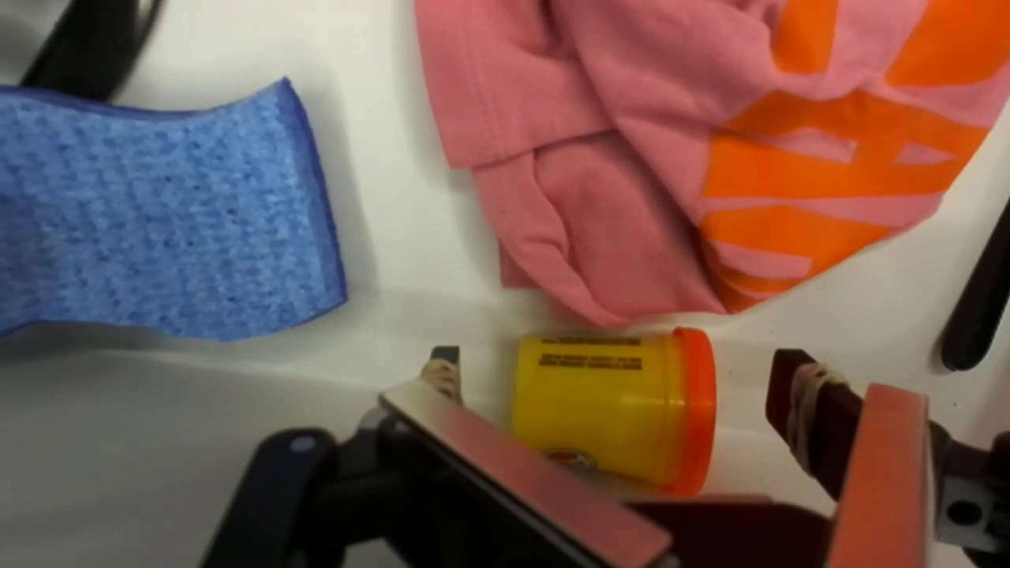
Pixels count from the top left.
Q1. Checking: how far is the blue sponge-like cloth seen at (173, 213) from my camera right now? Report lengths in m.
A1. The depth is 0.155 m.

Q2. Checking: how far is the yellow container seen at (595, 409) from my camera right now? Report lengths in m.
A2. The depth is 0.166 m.

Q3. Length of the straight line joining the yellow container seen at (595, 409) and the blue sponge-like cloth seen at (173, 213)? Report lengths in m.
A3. It comes to 0.127 m.

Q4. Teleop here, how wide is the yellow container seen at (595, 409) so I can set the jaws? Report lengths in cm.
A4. I'd put it at 5.7 cm.

